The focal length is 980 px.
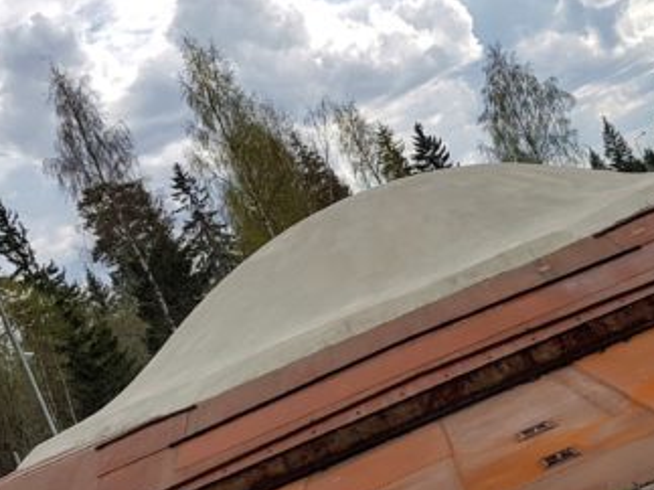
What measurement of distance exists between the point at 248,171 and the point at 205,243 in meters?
18.3

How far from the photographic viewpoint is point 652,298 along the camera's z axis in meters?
5.66

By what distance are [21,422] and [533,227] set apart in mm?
30099

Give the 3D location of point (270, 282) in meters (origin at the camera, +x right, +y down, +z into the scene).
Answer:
(-0.59, 0.40, 10.47)

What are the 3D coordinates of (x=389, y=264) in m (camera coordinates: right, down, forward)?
(0.62, 0.19, 9.57)

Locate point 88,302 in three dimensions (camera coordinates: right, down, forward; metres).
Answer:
(-10.61, 2.60, 44.86)

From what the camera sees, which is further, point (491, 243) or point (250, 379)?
point (491, 243)

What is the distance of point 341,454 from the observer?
5.70 m

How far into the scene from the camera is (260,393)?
22.0 feet

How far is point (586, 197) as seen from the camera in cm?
1018

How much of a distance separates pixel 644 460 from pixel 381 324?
3704 mm

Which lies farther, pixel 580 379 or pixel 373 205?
pixel 373 205

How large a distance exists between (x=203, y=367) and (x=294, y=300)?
112cm

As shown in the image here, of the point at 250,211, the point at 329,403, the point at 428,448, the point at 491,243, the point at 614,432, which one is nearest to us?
the point at 614,432

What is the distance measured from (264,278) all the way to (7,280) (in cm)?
3276

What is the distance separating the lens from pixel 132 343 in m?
52.3

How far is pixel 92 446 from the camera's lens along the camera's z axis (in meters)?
7.17

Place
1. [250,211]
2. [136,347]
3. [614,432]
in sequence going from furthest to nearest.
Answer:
[136,347] → [250,211] → [614,432]

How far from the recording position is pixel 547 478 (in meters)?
3.66

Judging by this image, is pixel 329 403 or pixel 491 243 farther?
pixel 491 243

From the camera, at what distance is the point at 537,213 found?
9.77m

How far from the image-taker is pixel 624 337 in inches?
221

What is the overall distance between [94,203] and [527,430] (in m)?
34.7
